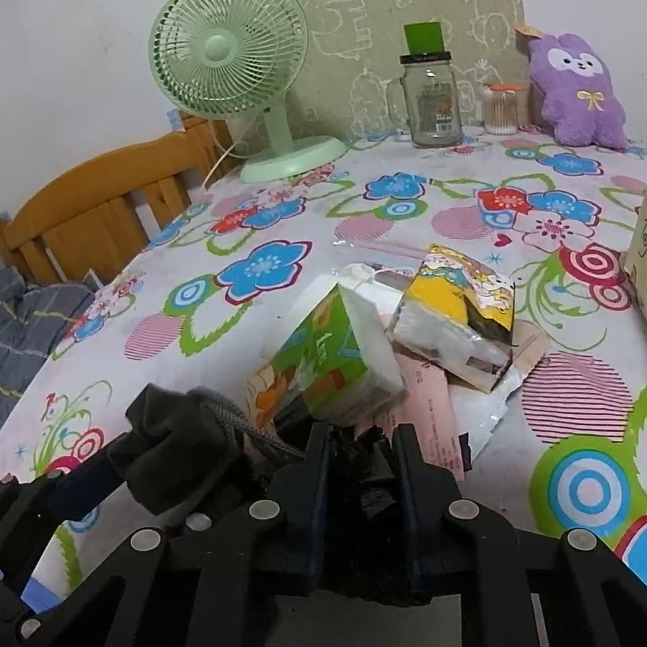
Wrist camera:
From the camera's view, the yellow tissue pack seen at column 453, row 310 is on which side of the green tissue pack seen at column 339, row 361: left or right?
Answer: Right.
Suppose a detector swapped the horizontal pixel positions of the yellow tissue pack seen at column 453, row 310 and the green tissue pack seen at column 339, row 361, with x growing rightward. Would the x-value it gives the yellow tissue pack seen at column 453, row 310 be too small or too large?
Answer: Too small.
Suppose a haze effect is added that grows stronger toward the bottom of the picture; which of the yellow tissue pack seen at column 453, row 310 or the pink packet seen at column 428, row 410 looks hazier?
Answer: The pink packet.
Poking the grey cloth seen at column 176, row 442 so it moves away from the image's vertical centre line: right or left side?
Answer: Right.
